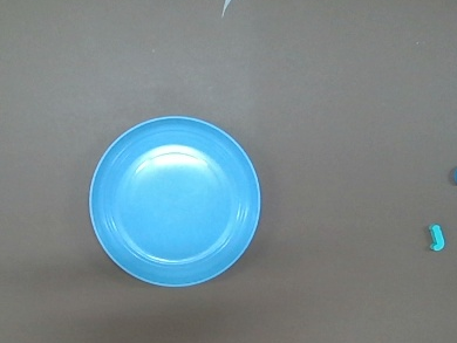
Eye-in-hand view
[request] Planning a pinch grasp on the blue plate: how wide is it (cm)? Round it.
[reply] 20
[request] Let me know the depth of the blue plate. Give it in cm. Round it.
[reply] 54
